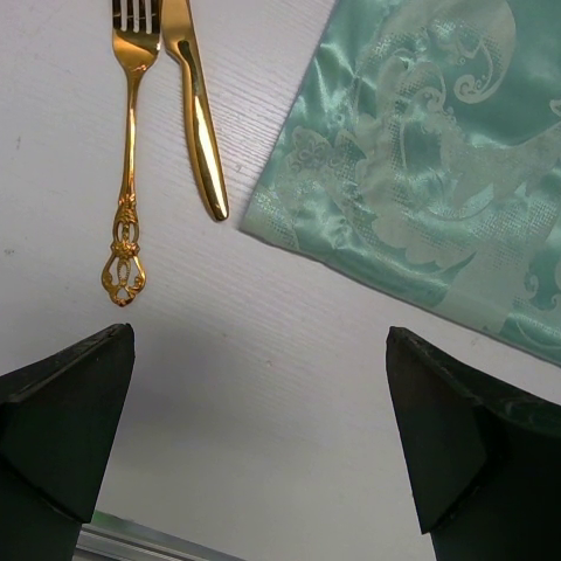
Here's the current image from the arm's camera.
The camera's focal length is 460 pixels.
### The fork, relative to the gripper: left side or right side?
left

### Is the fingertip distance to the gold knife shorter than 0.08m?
no

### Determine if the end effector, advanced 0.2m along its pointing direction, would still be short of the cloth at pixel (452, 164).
no

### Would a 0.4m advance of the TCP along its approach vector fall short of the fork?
no

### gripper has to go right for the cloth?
yes

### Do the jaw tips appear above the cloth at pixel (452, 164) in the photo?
no

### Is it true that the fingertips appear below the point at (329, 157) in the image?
yes

